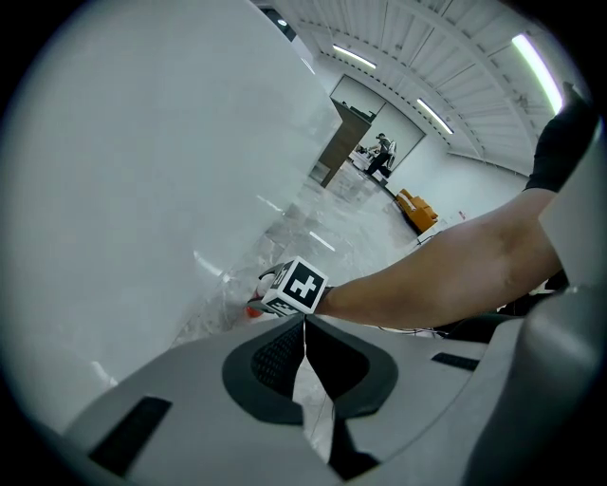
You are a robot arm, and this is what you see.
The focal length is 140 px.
Q: How far from the point at column 193, row 203 is the point at column 358, row 140? Measure in meters.
A: 1.419
Q: How far away does the point at column 221, row 151 sit from the point where this was shot? Measure in meters.
A: 0.120
Q: In this photo, does the point at column 402, row 234 lie less than 0.9 metres from the point the shot was taken from?
A: No
Q: Okay, the point at column 193, row 203 versus the point at column 399, row 245: which one's closer to the camera?
A: point at column 193, row 203
Q: In this image, is the point at column 240, row 129 over 0.3 metres away from the camera?
A: No
